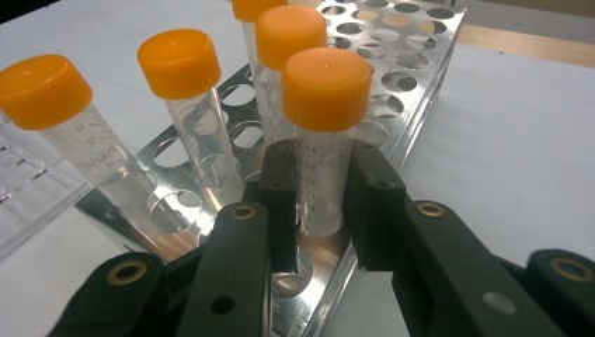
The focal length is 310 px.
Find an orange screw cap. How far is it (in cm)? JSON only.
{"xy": [47, 91], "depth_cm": 7.8}
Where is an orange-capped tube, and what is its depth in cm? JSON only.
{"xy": [327, 73], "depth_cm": 6.3}
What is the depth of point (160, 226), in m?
0.110
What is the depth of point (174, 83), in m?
0.082
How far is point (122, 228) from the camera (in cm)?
11.1
